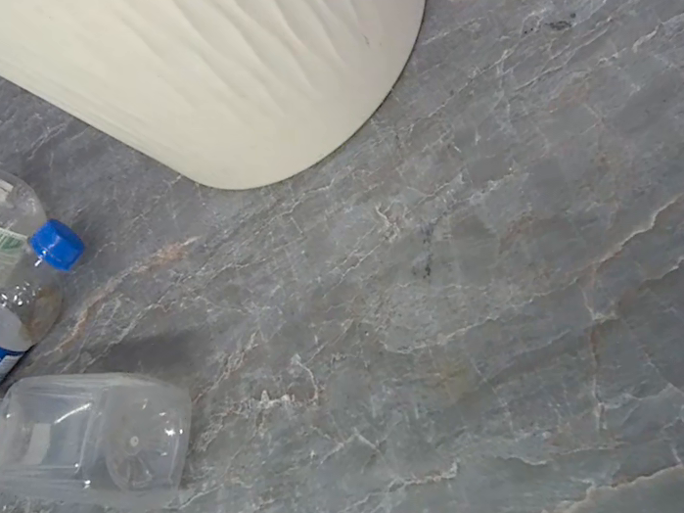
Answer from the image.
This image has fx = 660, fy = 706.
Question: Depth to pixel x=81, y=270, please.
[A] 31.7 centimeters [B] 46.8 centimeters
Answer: B

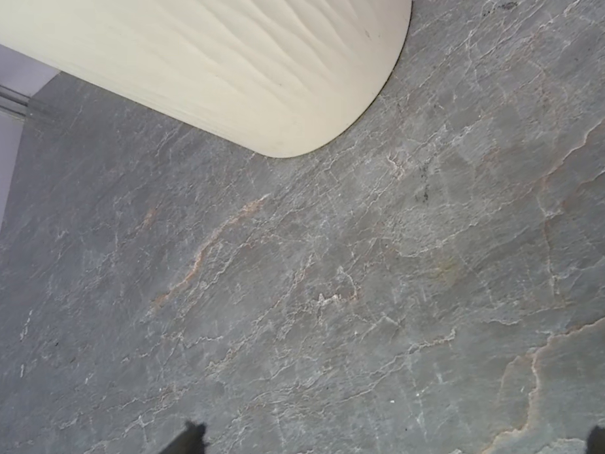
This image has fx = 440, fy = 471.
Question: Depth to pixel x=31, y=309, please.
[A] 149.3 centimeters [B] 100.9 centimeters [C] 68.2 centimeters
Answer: C

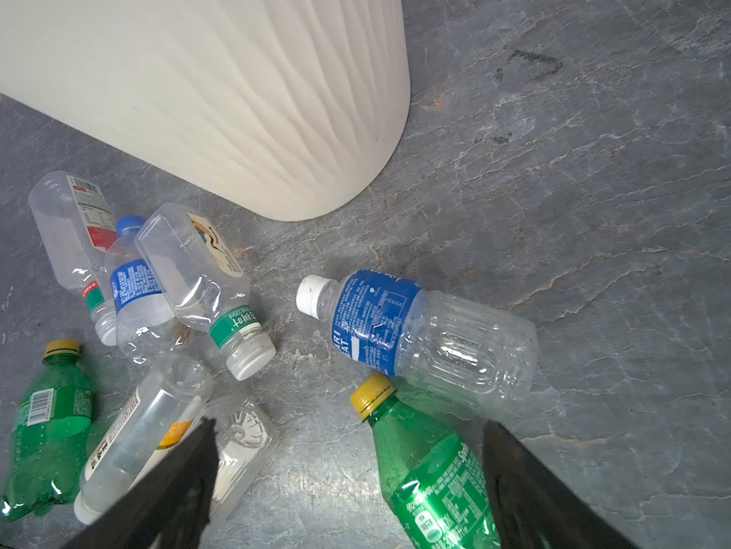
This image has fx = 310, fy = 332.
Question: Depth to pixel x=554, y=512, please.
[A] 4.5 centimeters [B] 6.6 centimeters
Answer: B

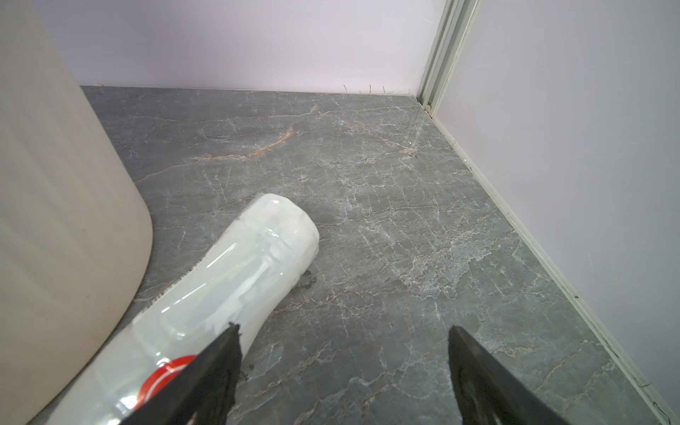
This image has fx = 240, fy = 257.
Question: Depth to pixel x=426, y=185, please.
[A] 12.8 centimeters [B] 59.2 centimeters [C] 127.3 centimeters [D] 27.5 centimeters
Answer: D

